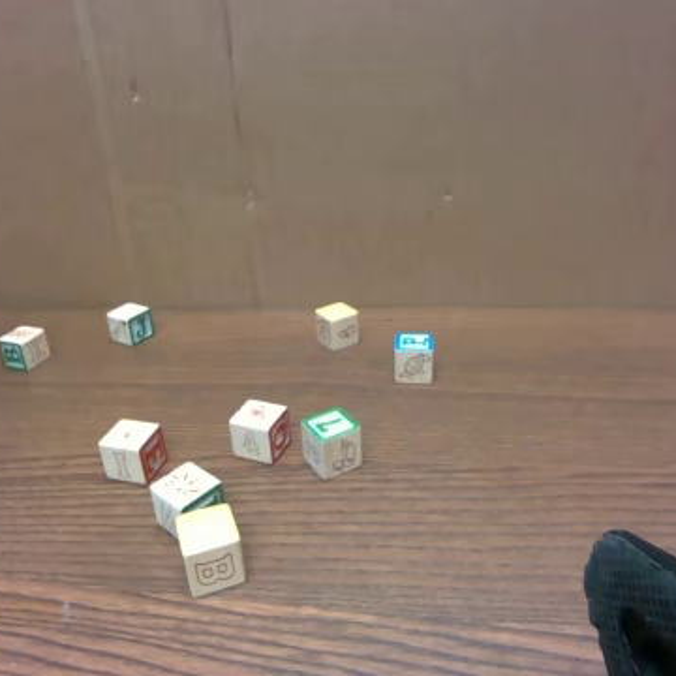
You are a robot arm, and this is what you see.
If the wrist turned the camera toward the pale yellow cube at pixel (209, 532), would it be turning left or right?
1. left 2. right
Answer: 1. left
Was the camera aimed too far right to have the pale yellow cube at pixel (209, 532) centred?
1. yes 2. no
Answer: 1. yes
